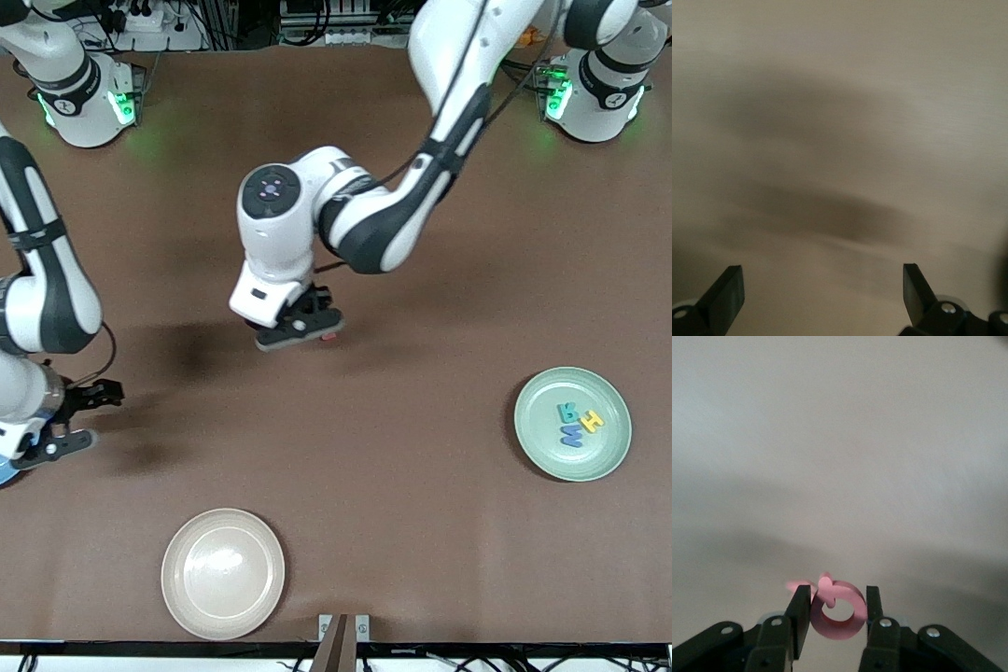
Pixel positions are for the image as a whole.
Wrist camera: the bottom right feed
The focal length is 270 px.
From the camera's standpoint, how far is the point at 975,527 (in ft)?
0.927

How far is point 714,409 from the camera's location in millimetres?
281

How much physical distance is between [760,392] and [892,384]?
0.135m

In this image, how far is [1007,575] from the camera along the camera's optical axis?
0.285 m

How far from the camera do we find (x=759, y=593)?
0.291 m

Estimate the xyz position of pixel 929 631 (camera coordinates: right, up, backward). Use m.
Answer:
(0.036, -0.052, -0.107)

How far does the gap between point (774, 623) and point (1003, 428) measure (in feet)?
0.942

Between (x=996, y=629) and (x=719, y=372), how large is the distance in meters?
0.402

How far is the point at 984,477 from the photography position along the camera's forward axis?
279 mm

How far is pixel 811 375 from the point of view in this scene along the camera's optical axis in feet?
0.909

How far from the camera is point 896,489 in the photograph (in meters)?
0.282

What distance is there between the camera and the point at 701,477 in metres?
0.284

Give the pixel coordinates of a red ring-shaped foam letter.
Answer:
[854, 597]

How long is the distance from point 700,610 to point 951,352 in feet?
1.234

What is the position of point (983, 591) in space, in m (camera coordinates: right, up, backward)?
(0.157, -0.096, -0.287)
